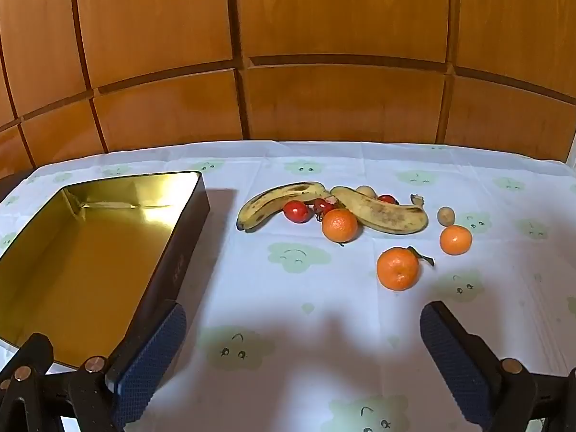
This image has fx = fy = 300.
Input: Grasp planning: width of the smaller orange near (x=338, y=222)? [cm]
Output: The width of the smaller orange near (x=338, y=222) is 4 cm.
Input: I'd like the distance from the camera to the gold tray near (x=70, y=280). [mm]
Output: In this image, the depth of the gold tray near (x=70, y=280) is roughly 280 mm.
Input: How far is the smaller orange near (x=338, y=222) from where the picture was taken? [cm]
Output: Looking through the camera, the smaller orange near (x=338, y=222) is about 32 cm away.
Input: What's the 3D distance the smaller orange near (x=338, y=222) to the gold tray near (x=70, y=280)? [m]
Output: Measured point to point, the smaller orange near (x=338, y=222) and the gold tray near (x=70, y=280) are 0.34 m apart.
